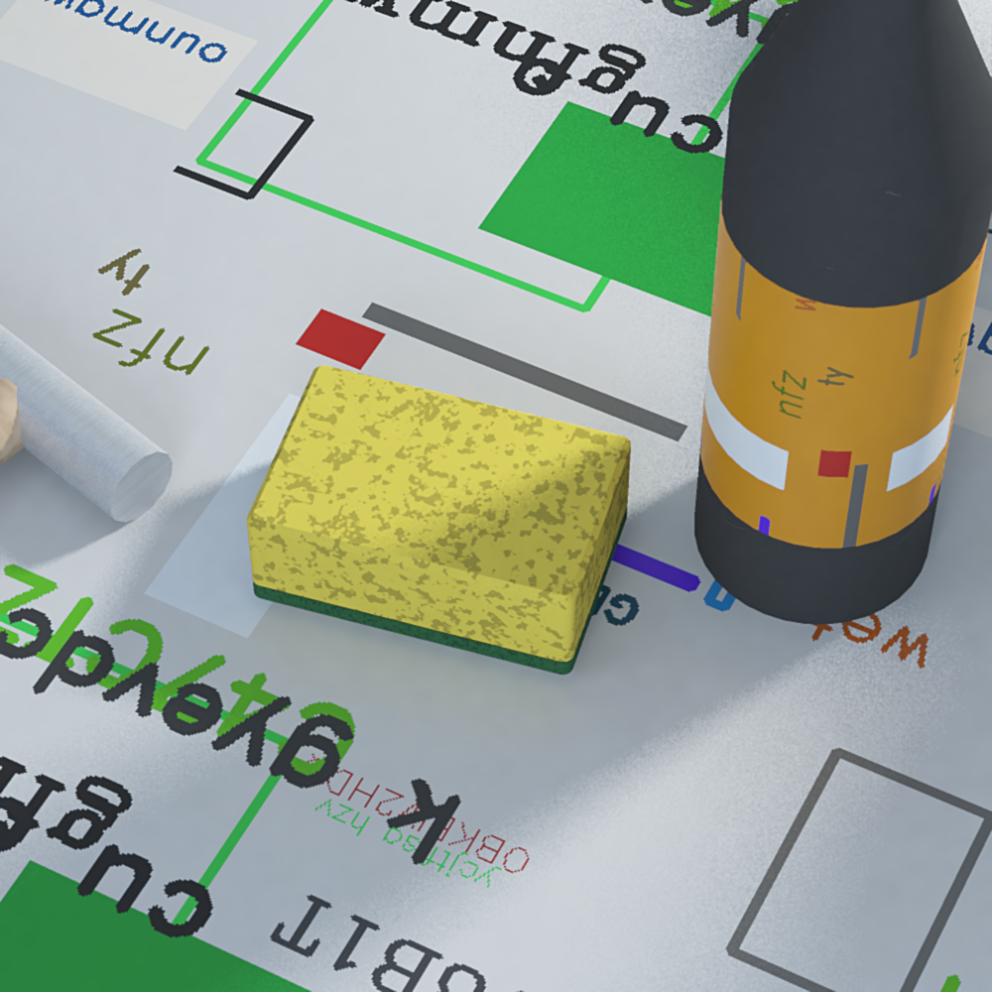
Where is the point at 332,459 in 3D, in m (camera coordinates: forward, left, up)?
(0.957, 0.051, 0.011)

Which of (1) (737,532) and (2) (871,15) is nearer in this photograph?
(2) (871,15)

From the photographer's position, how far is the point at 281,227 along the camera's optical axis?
1.072 meters

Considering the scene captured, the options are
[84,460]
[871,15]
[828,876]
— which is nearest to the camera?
[871,15]

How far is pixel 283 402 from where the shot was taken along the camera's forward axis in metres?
1.023

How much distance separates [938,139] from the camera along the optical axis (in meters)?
0.814

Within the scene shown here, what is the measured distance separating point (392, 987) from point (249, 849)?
0.064m

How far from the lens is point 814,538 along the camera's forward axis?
3.058 ft

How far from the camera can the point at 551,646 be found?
944 mm

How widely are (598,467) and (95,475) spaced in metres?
0.161

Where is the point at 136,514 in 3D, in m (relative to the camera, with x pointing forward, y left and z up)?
(0.991, 0.116, -0.006)

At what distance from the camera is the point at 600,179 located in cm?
108.7

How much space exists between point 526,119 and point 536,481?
20.2 centimetres

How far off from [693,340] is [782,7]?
16.8 centimetres

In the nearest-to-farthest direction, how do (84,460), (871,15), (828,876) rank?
1. (871,15)
2. (828,876)
3. (84,460)

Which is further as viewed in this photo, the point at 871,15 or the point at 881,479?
the point at 881,479

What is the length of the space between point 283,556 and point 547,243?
0.588 feet

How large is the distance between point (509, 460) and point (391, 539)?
0.047 meters

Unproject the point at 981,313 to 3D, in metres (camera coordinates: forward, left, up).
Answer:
(1.048, -0.166, 0.062)

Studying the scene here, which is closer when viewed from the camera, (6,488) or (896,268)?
(896,268)

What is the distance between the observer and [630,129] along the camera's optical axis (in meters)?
1.102

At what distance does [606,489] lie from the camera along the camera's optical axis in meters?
0.950

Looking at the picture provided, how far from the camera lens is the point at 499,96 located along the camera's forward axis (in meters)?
1.112
